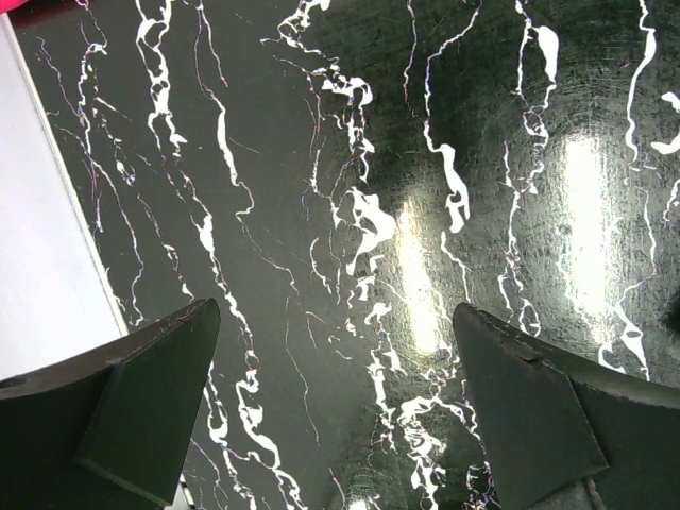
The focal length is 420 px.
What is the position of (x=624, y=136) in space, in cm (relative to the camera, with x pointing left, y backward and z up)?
(-14.6, -21.1, 6.3)

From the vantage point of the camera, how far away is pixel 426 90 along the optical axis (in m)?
0.232

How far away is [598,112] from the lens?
0.693ft

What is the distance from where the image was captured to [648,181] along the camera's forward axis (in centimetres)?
21.4

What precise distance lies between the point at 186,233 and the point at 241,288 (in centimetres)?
5.9

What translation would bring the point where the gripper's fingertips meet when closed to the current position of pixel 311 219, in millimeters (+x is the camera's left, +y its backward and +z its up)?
(18, -127, 46)

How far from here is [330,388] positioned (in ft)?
1.034

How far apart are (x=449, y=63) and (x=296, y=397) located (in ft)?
0.847

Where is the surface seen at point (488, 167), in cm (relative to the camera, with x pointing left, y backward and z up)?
(-8.3, -23.5, 5.2)

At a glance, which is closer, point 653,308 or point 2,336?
point 653,308

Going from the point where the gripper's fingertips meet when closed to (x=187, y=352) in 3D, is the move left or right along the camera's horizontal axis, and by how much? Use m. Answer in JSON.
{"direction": "left", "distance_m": 0.043}

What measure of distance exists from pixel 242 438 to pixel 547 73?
350 mm

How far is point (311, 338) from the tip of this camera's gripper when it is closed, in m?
0.163

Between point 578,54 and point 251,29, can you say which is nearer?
point 578,54

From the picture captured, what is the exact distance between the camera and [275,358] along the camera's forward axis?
0.322 meters

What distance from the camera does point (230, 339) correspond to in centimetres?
32.9

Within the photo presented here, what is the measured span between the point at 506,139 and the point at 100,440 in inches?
8.91

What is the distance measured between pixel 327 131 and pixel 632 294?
0.661ft

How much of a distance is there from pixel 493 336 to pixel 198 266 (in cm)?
25.3

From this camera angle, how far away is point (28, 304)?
36.6cm

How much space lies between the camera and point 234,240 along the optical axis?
0.300 m

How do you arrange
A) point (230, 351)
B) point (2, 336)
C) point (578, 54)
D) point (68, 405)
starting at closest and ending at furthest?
point (68, 405) → point (578, 54) → point (230, 351) → point (2, 336)

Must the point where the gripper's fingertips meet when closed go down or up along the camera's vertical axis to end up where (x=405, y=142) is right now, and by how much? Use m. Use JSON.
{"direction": "up", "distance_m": 0.088}

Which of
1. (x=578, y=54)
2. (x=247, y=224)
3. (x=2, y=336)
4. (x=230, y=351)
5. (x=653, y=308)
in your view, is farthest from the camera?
(x=2, y=336)

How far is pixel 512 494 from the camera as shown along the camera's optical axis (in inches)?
3.94

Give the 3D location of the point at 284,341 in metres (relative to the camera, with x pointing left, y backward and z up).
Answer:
(0.044, -0.315, -0.063)

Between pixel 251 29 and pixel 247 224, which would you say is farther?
pixel 247 224
